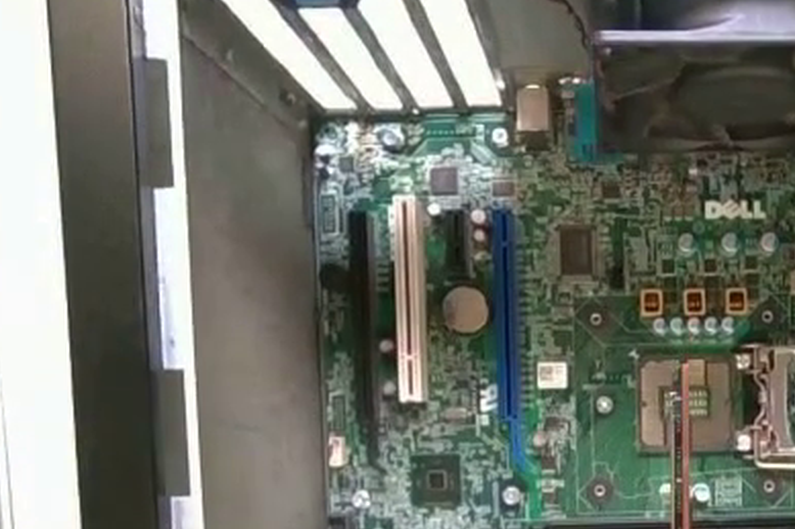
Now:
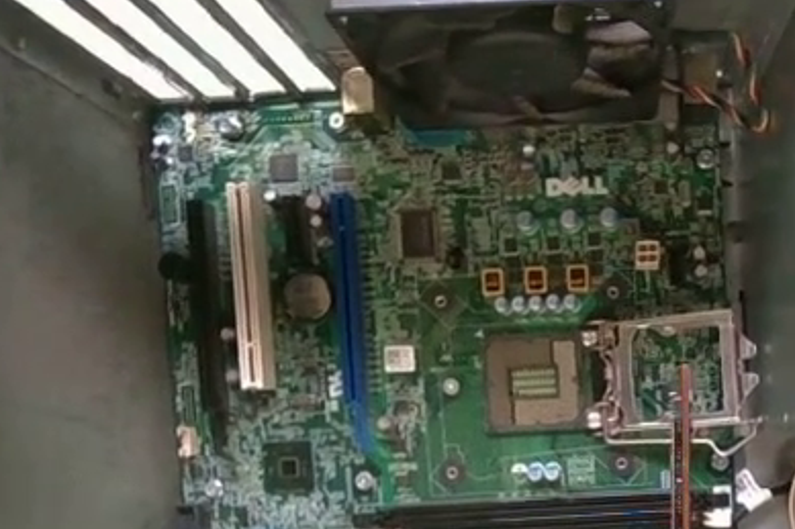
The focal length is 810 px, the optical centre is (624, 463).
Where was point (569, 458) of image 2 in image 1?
[717, 480]
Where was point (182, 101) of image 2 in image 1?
[347, 111]
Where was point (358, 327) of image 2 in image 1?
[515, 343]
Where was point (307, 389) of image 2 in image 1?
[458, 402]
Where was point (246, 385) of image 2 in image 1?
[404, 397]
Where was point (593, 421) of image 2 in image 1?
[743, 444]
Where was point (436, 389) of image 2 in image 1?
[588, 406]
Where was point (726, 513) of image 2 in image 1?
out of view
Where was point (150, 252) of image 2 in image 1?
[310, 261]
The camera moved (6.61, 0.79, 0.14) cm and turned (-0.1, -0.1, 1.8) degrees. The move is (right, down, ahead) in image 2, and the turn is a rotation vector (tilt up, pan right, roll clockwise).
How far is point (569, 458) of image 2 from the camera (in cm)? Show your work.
Match in image 1: (717, 480)
Lens distortion: small
With the camera's turn undone = (717, 480) rotated by (0.1, 0.1, -1.8) degrees = (719, 476)
Shift in x = 719 - 569 = 150 px
Pixels from centre = 719 - 624 = 95 px
Depth = (focal length * move right - pixels from centre * move ahead) / shift = (810 * 6.61 - 95 * 0.14) / 150 = (5354.1 - 13.3) / 150 = 5340.8 / 150 = 35.6 cm
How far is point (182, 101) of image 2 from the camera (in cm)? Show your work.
Match in image 1: (347, 111)
Lens distortion: small
With the camera's turn undone = (347, 111) rotated by (0.1, 0.1, -1.8) degrees = (337, 118)
Shift in x = 337 - 182 = 155 px
Pixels from centre = 337 - 624 = -287 px
Depth = (focal length * move right - pixels from centre * move ahead) / shift = (810 * 6.61 - (-287) * 0.14) / 155 = (5354.1 - (-40.18)) / 155 = 5394.28 / 155 = 34.8 cm
